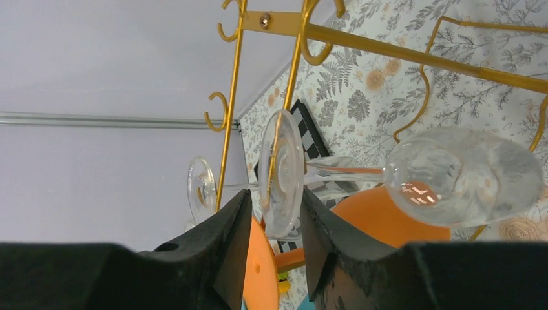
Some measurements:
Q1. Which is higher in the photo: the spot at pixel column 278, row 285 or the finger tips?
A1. the finger tips

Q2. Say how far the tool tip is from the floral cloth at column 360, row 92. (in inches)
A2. 17.6

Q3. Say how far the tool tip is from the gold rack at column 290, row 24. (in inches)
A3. 3.9

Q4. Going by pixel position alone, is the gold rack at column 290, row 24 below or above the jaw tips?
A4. above

